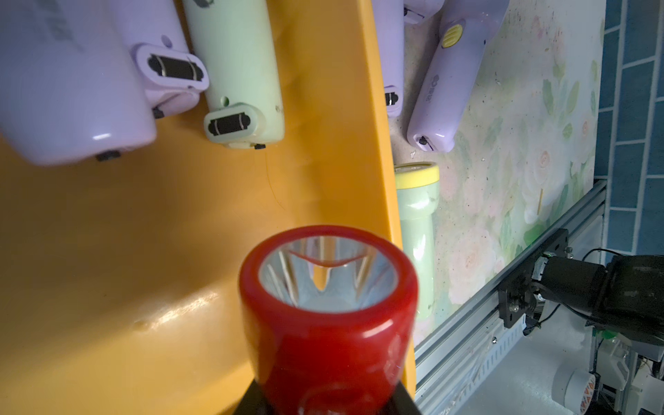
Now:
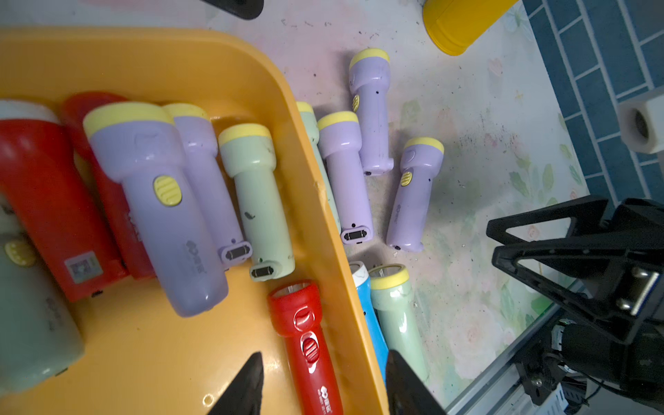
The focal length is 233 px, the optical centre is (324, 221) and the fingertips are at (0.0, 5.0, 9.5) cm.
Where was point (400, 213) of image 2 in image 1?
[437, 87]
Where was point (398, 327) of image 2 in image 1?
[415, 243]
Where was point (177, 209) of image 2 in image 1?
out of view
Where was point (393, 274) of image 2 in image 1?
[421, 170]
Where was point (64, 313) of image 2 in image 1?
out of view
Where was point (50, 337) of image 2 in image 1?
out of view
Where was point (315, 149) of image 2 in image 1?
out of view
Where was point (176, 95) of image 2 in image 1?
out of view
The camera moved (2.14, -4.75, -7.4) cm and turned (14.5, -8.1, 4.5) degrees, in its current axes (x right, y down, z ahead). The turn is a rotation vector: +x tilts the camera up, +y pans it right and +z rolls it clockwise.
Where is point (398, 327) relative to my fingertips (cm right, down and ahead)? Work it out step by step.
Same point in image 1: (415, 243)
Lens distortion: small
Without the rotation = (415, 243) rotated by (-14.5, 8.1, -4.5) degrees = (466, 300)
Parallax in x = 466 - 398 = 68 px
Pixels from centre = 466 - 324 = 142 px
Depth = (focal length * move right - pixels from centre * move ahead) / parallax = (233 * 2.14 - 142 * (-7.4)) / 68 = (498.62 - (-1050.8)) / 68 = 1549.42 / 68 = 22.8 cm
Right of the camera ~ 7.3 cm
Down from the camera ~ 9.7 cm
From the fingertips = (right, down, depth) - fingertips = (7.3, 9.7, 22.8) - (0.0, 5.0, 9.5) = (7.3, 4.7, 13.3) cm
Between the fingers? no
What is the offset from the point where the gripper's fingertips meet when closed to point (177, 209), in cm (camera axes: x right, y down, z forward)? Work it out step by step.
Same point in image 1: out of view, so can't triangulate
Depth by eye ~ 14.1 cm
Right of the camera = (x - centre x) * depth / focal length = (177 - 324) * 14.1 / 233 = -8.9 cm
Down from the camera = (y - centre y) * depth / focal length = (209 - 221) * 14.1 / 233 = -0.7 cm
From the fingertips = (right, down, depth) - fingertips = (-8.9, -0.7, 14.1) - (0.0, 5.0, 9.5) = (-8.9, -5.7, 4.6) cm
Between the fingers? no
